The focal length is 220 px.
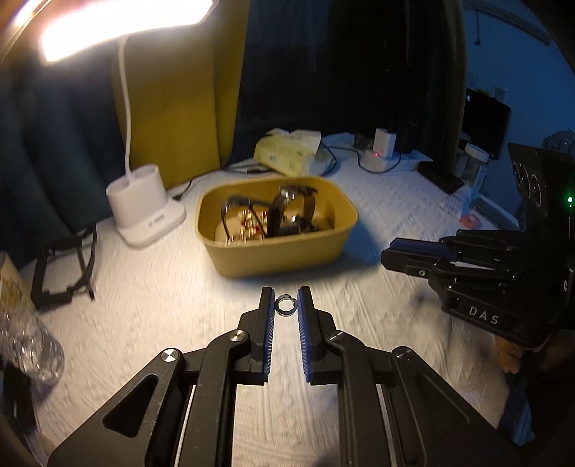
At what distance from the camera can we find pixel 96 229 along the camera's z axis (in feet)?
0.904

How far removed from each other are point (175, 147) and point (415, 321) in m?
0.421

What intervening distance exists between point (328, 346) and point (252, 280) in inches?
6.11

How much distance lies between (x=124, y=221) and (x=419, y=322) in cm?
38.8

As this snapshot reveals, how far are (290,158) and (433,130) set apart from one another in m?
0.831

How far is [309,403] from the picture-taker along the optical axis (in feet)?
0.431

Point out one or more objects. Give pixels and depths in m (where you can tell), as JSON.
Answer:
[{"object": "tan jewelry box", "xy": [345, 230], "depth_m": 0.201}, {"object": "small silver ring", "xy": [285, 305]}]

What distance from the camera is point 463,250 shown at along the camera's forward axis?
0.138 meters

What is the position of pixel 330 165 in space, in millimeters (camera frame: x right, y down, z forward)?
(91, -141, 422)

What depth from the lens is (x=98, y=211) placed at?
280 millimetres

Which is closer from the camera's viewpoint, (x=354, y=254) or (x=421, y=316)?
(x=421, y=316)

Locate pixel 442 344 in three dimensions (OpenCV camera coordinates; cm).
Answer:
(15.5, 10.7, 15.7)

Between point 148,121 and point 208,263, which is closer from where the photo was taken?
point 208,263

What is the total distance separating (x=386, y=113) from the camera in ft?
2.698

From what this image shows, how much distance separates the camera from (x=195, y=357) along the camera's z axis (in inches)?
2.73

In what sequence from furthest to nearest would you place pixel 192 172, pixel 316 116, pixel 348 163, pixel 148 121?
pixel 316 116 > pixel 348 163 > pixel 192 172 > pixel 148 121

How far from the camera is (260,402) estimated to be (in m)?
0.131

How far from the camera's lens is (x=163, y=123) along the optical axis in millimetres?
283
